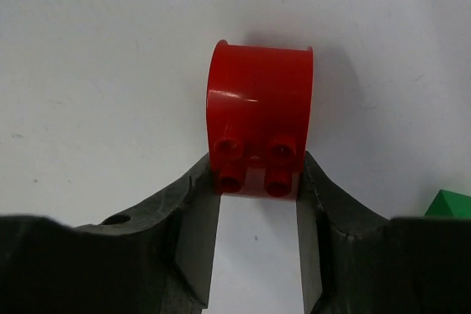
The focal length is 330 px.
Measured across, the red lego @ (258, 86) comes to 1.3 in.
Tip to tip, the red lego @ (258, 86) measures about 2.1 in.
